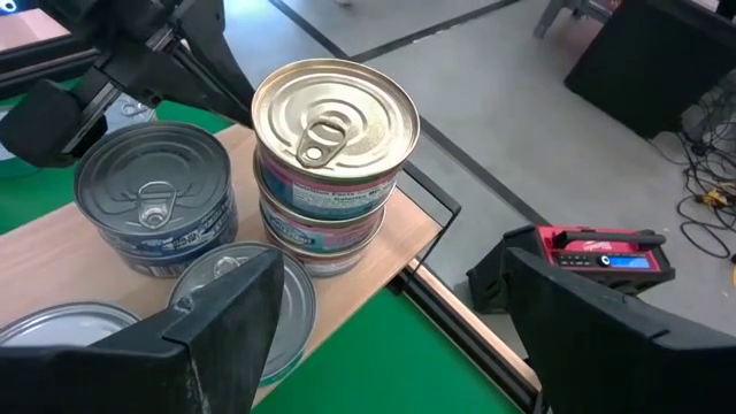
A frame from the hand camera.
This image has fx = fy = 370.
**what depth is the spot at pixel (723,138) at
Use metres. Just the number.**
2.150

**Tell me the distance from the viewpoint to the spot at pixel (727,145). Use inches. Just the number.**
84.6

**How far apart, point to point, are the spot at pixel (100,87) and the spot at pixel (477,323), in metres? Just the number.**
0.399

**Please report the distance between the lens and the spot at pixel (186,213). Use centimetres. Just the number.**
21.1

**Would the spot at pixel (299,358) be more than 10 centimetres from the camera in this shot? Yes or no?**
Yes

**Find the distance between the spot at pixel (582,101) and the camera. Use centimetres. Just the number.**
223.7

